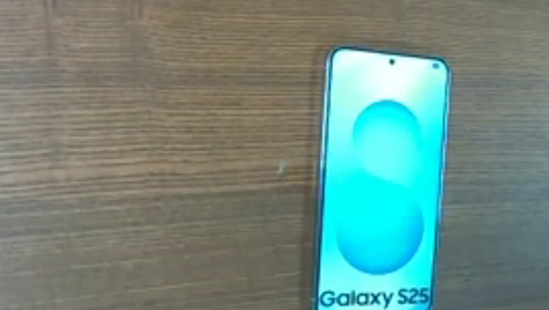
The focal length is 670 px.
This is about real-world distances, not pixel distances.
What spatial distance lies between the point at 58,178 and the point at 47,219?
0.019 meters

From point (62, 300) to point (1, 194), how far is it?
0.055 m

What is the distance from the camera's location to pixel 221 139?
1.127 ft

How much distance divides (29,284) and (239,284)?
0.096m

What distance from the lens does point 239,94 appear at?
13.57 inches

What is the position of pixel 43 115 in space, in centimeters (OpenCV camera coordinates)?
(-10.1, -1.7, 32.6)

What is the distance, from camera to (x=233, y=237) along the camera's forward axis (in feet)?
1.140

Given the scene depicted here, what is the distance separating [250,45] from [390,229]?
12.1 centimetres

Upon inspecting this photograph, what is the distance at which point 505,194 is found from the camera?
15.02 inches

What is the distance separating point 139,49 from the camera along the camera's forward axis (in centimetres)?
33.4

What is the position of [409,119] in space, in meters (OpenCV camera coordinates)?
(0.074, -0.020, 0.356)

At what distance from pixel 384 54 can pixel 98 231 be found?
0.557 ft

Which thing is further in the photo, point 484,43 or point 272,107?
point 484,43

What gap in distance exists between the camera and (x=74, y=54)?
1.076 feet

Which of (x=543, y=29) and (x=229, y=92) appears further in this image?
(x=543, y=29)

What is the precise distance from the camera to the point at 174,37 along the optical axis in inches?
13.26

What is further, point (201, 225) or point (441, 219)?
point (441, 219)

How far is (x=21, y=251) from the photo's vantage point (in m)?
0.327

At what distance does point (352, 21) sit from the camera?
35.6 centimetres

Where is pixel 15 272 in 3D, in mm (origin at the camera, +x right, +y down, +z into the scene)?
(-115, 54, 326)

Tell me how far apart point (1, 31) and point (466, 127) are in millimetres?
237
